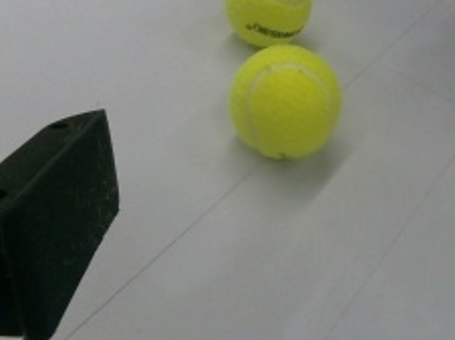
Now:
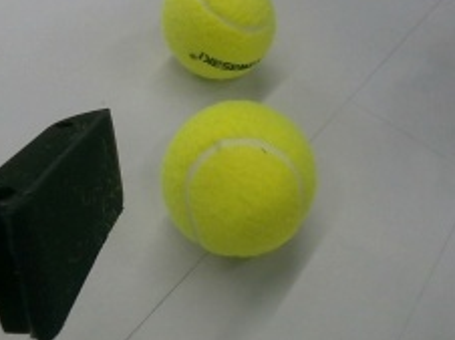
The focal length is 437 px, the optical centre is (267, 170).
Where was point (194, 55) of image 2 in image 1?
[249, 26]
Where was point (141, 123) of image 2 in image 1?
[210, 79]
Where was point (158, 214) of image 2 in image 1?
[224, 137]
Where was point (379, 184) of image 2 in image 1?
[397, 120]
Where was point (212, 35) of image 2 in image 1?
[263, 8]
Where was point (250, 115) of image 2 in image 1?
[291, 51]
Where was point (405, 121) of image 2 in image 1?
[422, 77]
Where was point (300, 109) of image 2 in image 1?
[334, 69]
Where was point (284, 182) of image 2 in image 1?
[316, 93]
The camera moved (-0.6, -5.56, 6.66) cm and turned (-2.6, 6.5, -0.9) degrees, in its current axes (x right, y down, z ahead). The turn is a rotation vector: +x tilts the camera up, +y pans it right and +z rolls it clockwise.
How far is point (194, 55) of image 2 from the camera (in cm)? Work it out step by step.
Match in image 1: (249, 26)
Lens distortion: small
Corrected for the turn = (249, 26) rotated by (2.6, -6.5, 0.9) degrees = (201, 1)
Disparity in y = 1 - 55 = -54 px
Pixels from centre = 1 - 170 = -169 px
Depth = (focal length × move down - pixels from centre × move ahead) / disparity = (437 × (-5.56) - (-169) × 6.66) / (-54) = (-2429.72 - (-1125.54)) / (-54) = -1304.18 / (-54) = 24.2 cm
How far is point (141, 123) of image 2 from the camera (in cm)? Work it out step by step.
Match in image 1: (210, 79)
Lens distortion: small
Corrected for the turn = (210, 79) rotated by (2.6, -6.5, 0.9) degrees = (159, 55)
Disparity in y = 55 - 123 = -68 px
Pixels from centre = 55 - 170 = -115 px
Depth = (focal length × move down - pixels from centre × move ahead) / disparity = (437 × (-5.56) - (-115) × 6.66) / (-68) = (-2429.72 - (-765.9)) / (-68) = -1663.82 / (-68) = 24.5 cm
